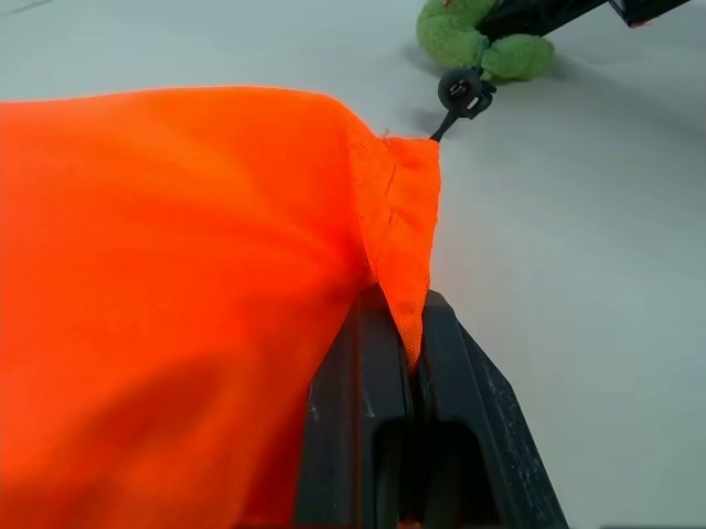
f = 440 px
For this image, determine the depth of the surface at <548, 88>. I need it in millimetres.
The camera is 213mm from the surface at <548, 88>.
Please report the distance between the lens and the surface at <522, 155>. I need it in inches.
That's 7.0in.
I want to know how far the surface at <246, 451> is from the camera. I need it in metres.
Around 0.076m.
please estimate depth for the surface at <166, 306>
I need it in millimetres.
Estimated at 92mm.
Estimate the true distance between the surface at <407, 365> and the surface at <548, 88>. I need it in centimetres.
My estimate is 19.9cm.
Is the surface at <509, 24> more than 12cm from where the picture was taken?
Yes
